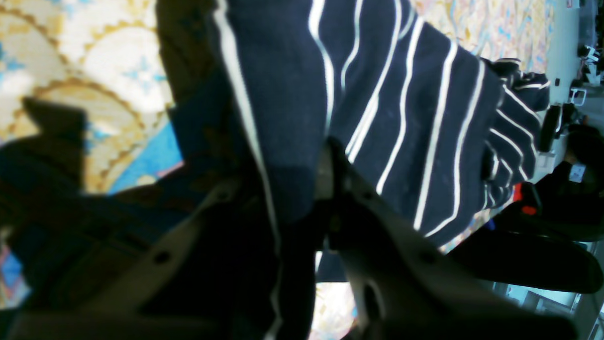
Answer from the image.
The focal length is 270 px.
**Work out how far pixel [413, 139] is from the camera's viewpoint.**
Approximately 18.6 cm.

**Work out how far pixel [156, 98] is from the camera's viewpoint.**
Approximately 9.6 cm.

**Work out how far pixel [134, 115] is from the camera's viewpoint.**
Approximately 9.2 cm.

**Work out how far pixel [175, 253] is from the camera's viewpoint.**
Approximately 6.5 cm.

